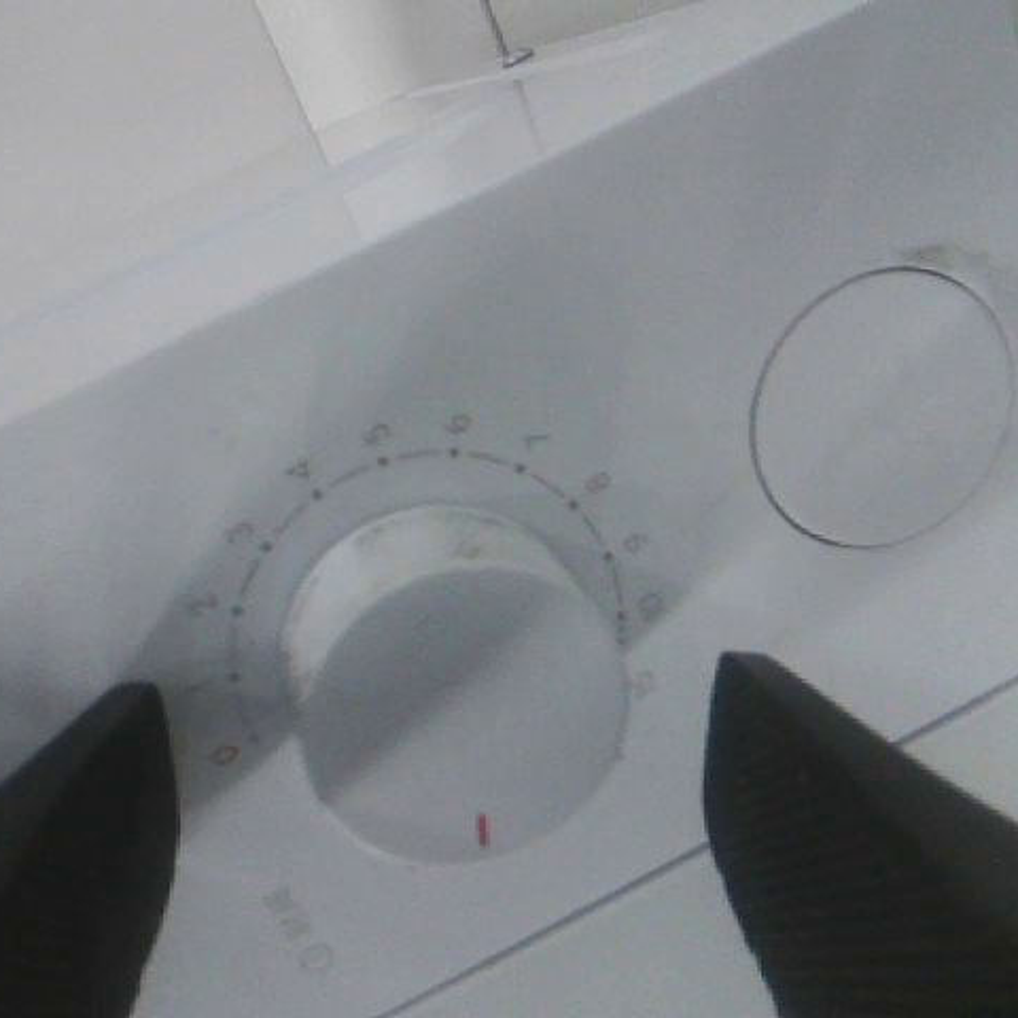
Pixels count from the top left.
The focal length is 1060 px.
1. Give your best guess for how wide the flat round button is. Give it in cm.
about 3.5 centimetres
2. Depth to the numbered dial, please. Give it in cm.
about 11.3 centimetres
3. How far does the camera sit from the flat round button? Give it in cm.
about 13.1 centimetres
